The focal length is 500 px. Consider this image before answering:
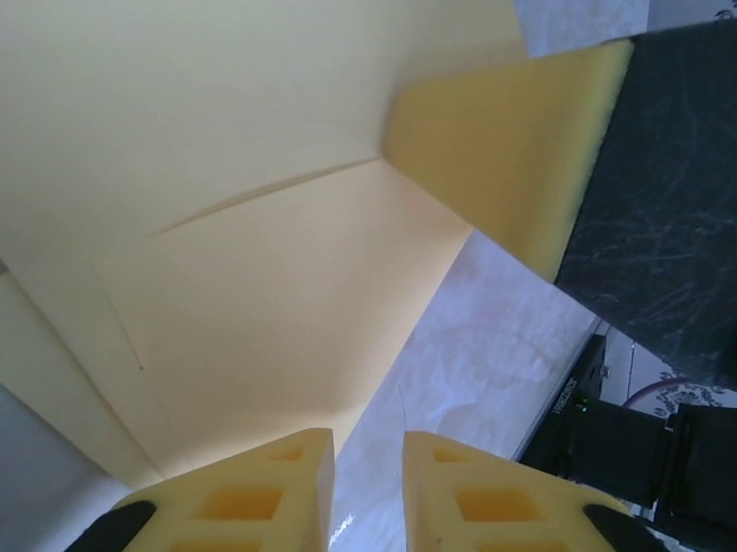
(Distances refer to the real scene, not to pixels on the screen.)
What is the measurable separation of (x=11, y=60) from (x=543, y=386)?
1.060 feet

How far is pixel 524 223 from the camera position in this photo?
0.065m

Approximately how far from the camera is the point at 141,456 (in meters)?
0.094

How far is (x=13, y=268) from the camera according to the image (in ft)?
0.237

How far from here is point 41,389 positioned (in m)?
0.079

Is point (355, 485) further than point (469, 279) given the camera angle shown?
No

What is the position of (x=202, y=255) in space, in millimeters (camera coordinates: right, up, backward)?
(-28, 3, -84)

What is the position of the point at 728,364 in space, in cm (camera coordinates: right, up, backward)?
(4.7, -1.2, -6.4)

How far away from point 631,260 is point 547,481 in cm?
3.3

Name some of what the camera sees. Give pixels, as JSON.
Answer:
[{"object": "paper", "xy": [224, 157]}]

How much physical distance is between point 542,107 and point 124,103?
5.9 centimetres

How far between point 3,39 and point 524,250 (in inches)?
2.95

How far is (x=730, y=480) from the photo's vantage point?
26.6cm

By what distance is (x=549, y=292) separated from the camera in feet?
0.992

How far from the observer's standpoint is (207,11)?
0.073 metres

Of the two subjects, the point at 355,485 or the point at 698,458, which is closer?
the point at 355,485

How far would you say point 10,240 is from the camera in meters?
0.071

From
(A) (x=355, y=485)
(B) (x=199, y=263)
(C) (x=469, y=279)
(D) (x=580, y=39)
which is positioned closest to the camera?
(B) (x=199, y=263)
